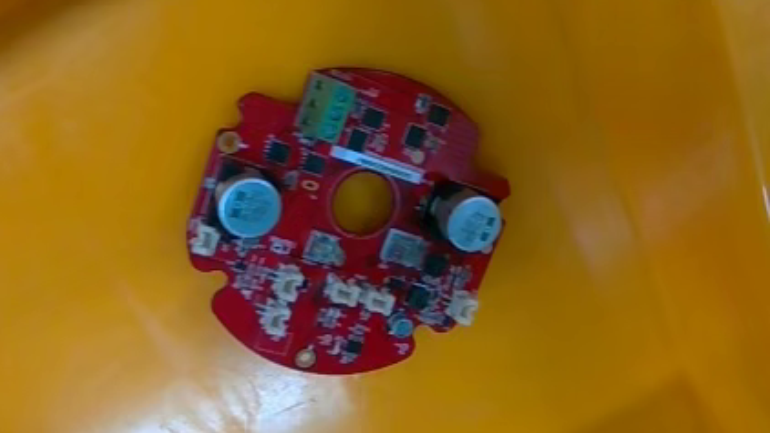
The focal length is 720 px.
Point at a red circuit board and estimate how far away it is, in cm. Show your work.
Position in the image: (309, 289)
Edge pixels: (300, 368), (391, 73)
Span in pixels = √((391 − 300)² + (368 − 73)²) = 309 px
Physical span ≈ 9.0 cm
Depth = focal length × physical span ÷ span in pixels = 720 × 9.0 ÷ 309 = 21.0 cm
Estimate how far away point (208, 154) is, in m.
0.194
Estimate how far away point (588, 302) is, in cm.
24.5
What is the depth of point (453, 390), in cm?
25.1
